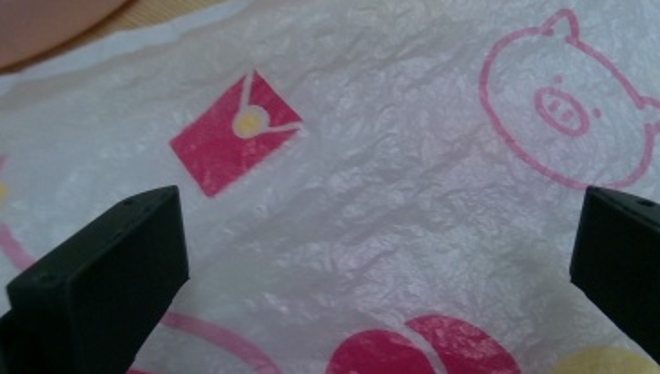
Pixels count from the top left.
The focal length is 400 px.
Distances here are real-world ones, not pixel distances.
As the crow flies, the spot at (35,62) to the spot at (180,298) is 4in.
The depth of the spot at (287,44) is 6in.
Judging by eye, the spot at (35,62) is 6in from the camera.
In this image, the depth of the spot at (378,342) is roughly 4in.
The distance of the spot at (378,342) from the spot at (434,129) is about 3in.
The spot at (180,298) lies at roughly 4in from the camera.
